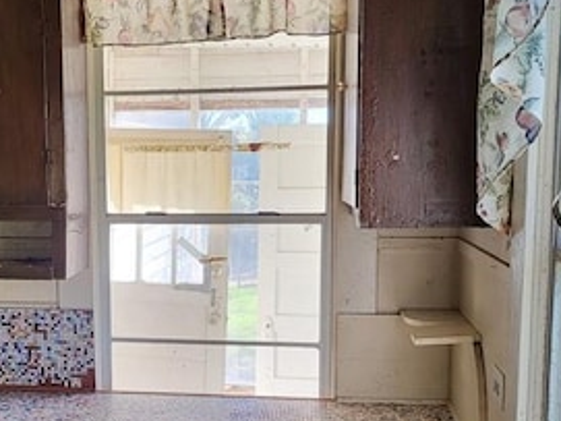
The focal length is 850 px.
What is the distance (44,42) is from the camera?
2.54 metres

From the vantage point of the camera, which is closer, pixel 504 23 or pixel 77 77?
pixel 504 23

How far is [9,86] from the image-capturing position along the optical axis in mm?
2544

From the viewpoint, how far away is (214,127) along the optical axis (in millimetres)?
2881

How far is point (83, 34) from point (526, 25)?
4.79 feet

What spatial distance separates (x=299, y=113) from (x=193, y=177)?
1.32ft

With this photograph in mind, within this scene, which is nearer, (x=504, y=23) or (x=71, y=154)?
(x=504, y=23)

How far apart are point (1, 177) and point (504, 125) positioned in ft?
4.80

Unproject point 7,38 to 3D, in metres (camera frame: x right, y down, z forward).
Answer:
(-0.83, -0.52, 2.54)

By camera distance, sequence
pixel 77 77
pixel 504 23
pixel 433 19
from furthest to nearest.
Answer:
pixel 77 77, pixel 433 19, pixel 504 23

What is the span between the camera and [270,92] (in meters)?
2.88

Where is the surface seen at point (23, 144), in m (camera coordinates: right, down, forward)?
(-0.78, -0.21, 2.55)

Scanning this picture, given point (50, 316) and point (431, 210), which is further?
point (50, 316)

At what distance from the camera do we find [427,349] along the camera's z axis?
2876mm

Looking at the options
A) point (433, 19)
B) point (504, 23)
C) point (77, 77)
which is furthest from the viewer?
point (77, 77)

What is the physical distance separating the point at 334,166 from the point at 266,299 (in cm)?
49

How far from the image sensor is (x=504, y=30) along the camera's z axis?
1.85 meters

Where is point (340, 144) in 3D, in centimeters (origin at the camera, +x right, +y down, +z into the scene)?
(18, -21, 284)

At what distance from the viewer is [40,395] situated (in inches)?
111

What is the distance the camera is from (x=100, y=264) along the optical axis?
2.88 m

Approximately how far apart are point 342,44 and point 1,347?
5.02 ft

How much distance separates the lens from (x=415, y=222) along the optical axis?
7.58 ft

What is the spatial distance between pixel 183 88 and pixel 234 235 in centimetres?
52
